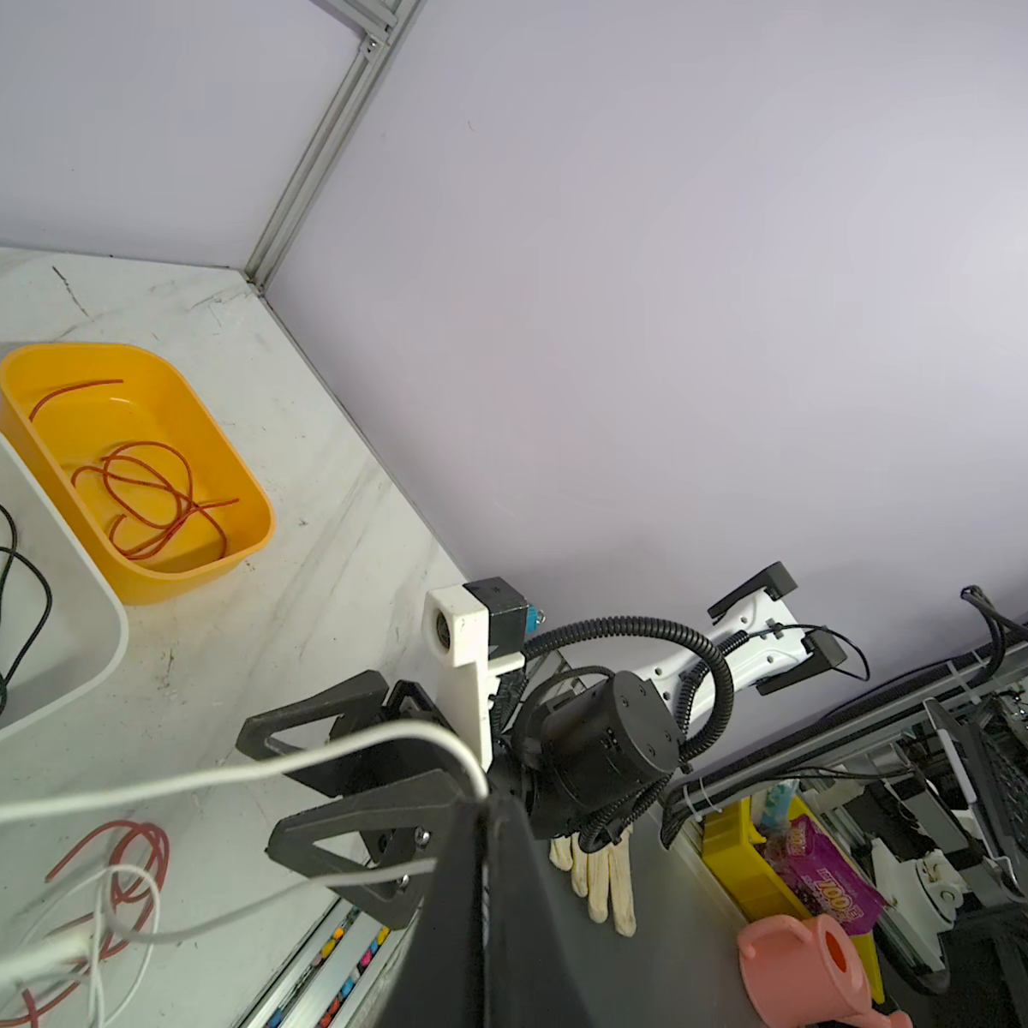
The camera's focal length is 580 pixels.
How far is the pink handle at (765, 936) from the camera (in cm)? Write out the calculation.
Actual size: about 8.8 cm
Opposite edges: (738, 945), (802, 925)
Size in the image = sqrt((802 - 738)^2 + (945 - 925)^2) = 67 px
Distance from the camera = focal length * actual size / size in the image = 580 * 8.8 / 67 = 76.2 cm
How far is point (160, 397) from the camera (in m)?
0.614
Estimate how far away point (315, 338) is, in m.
0.954
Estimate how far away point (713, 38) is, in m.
0.615
